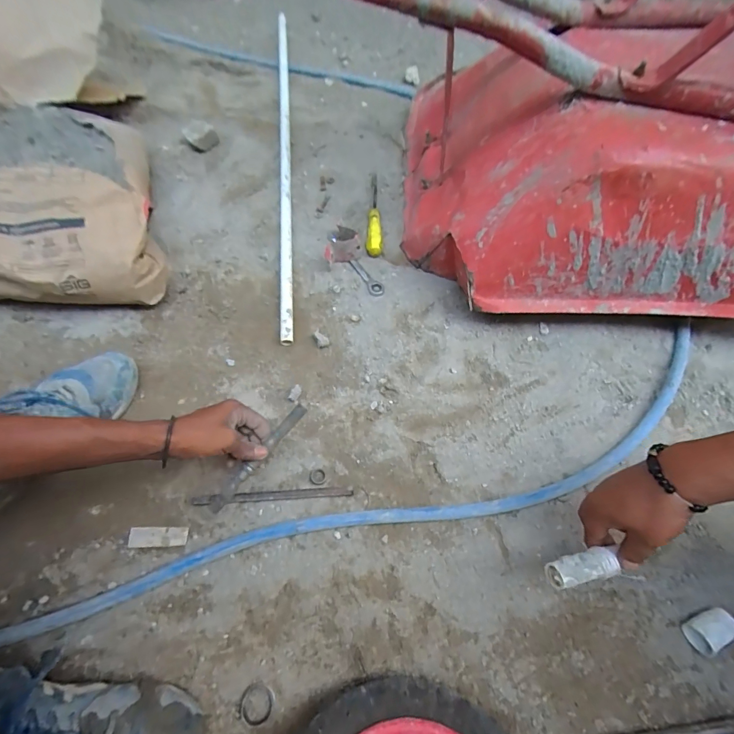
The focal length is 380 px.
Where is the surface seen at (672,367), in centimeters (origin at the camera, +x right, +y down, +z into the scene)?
(49.2, 0.0, 60.5)

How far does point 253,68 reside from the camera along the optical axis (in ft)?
2.913

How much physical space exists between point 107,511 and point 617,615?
677 mm

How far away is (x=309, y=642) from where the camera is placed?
45.1 cm

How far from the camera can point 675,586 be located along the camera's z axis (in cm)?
49.2

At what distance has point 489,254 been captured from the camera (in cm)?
56.7

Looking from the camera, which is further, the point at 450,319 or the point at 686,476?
the point at 450,319

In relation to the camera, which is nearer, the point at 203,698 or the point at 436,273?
the point at 203,698

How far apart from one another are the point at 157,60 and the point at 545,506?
125.8 cm

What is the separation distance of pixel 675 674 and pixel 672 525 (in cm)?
25.2

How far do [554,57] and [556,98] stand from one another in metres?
0.071

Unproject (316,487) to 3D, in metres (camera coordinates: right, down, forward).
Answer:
(-0.070, 0.168, 0.522)

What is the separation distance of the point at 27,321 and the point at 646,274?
0.964 metres

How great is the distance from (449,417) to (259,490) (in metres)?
0.296

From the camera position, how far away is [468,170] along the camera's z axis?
611 mm

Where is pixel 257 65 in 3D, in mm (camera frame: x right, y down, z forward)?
(-259, -713, 888)

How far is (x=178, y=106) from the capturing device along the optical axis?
0.858 m

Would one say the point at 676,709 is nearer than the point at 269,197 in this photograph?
Yes

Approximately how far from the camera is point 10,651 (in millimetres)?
425

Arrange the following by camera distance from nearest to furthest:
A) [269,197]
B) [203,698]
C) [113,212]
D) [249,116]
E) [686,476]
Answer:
[686,476], [203,698], [113,212], [269,197], [249,116]

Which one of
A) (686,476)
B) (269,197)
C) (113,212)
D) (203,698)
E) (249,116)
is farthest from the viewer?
(249,116)

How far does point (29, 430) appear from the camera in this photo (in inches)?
13.26

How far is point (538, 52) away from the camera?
1.532ft
